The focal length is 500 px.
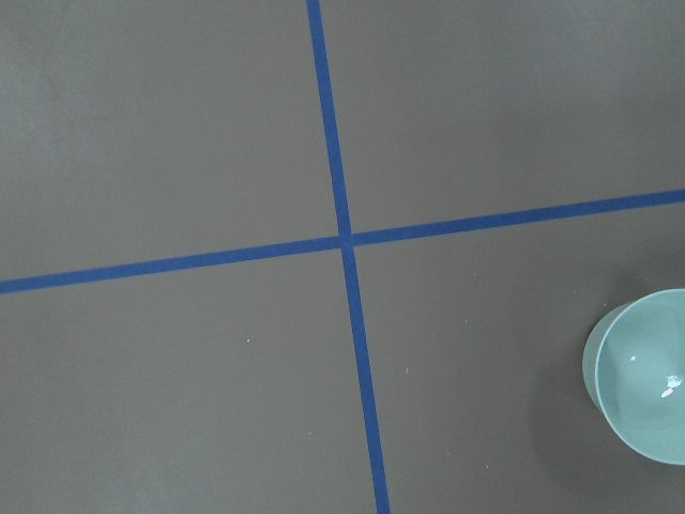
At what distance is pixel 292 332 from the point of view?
0.39m

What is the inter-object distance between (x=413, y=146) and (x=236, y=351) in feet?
0.71

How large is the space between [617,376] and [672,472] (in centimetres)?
9.1

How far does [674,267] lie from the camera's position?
39.0 centimetres

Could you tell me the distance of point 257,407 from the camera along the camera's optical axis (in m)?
0.39

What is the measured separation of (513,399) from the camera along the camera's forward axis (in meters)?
0.39

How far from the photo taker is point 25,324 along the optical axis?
0.40m

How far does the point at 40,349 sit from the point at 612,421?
455 millimetres

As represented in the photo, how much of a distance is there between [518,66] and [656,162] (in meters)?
0.13

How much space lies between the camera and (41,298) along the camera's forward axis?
0.40 meters

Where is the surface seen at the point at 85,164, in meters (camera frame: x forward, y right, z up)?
(0.397, -0.206, 0.076)

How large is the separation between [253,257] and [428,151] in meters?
0.16

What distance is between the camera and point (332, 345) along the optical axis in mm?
393

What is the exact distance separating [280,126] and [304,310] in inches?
5.78

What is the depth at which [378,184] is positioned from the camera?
0.39 metres

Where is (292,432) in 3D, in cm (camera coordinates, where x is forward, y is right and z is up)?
(39.3, -3.9, -13.7)

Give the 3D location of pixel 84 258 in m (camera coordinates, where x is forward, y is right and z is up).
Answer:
(0.397, -0.207, 0.000)

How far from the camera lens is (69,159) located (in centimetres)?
39.8
